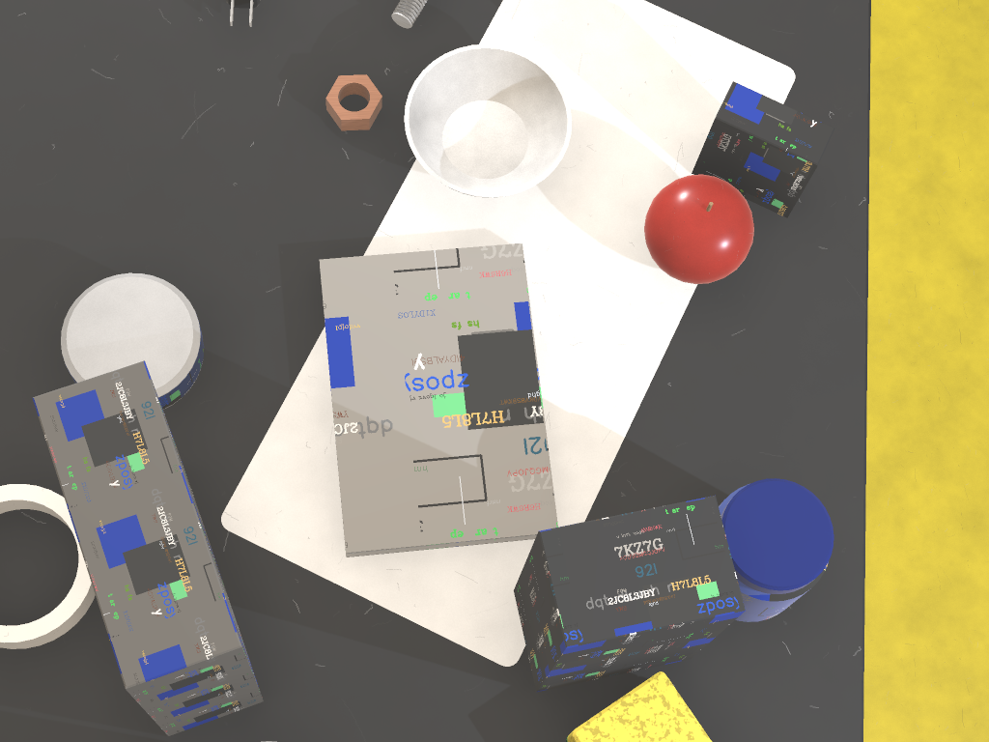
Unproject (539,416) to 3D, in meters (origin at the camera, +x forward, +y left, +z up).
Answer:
(1.136, -0.028, -0.029)

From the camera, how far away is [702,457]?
3.773ft

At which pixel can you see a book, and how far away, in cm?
[436, 400], 113.5 cm

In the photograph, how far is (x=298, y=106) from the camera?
47.42 inches

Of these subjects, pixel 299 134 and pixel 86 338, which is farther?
pixel 299 134

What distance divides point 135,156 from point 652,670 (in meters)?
0.469

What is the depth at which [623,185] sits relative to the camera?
1.203m

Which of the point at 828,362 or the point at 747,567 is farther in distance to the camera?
the point at 828,362

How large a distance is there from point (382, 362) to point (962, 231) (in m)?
1.218

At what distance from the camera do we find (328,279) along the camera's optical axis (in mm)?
1154

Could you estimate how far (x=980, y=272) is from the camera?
7.069 feet

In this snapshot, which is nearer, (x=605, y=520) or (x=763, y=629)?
(x=605, y=520)

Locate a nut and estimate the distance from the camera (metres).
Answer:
(353, 88), 1.202 metres

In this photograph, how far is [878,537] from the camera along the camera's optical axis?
204.7 cm

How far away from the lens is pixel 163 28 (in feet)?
3.986

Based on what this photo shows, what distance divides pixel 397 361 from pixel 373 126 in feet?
0.559

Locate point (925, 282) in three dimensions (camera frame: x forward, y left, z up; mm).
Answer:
(2146, -511, 105)

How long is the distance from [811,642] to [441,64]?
44.0 cm

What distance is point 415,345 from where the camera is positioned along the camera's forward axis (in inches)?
45.06
